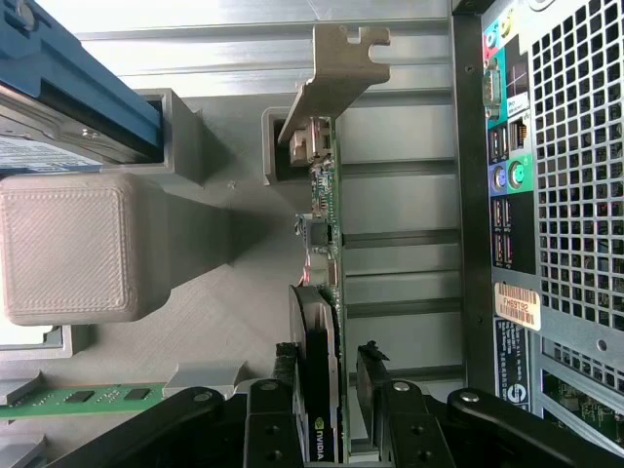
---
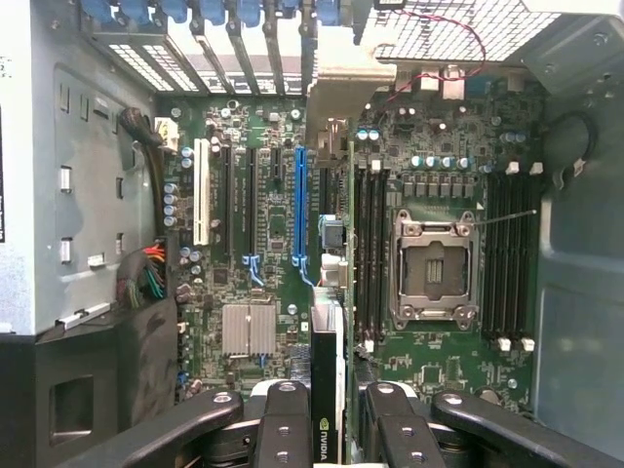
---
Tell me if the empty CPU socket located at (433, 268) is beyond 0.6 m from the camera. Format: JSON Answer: {"answer": false}
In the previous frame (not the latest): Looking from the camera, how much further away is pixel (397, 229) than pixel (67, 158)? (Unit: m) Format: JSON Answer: {"answer_m": 0.062}
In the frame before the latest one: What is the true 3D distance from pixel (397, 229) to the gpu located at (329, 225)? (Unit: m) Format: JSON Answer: {"answer_m": 0.090}
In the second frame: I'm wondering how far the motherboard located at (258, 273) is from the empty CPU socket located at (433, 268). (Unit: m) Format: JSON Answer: {"answer_m": 0.149}
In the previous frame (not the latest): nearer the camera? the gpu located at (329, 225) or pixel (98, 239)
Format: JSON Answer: {"answer": "pixel (98, 239)"}
